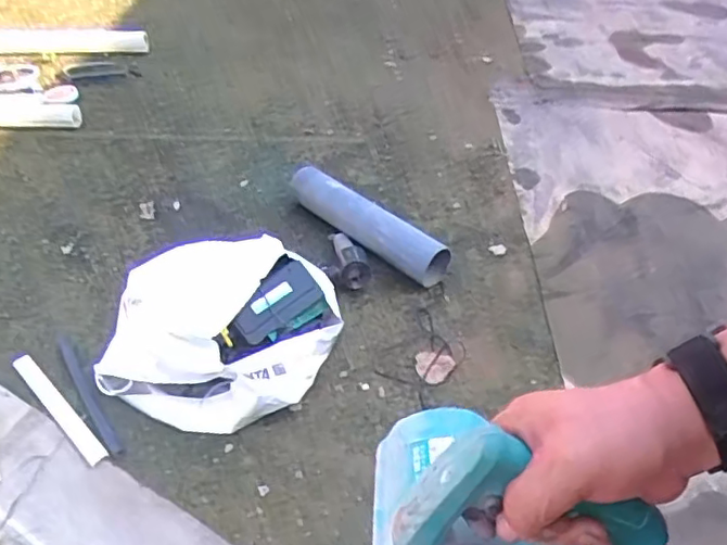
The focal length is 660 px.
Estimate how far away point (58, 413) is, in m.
1.082
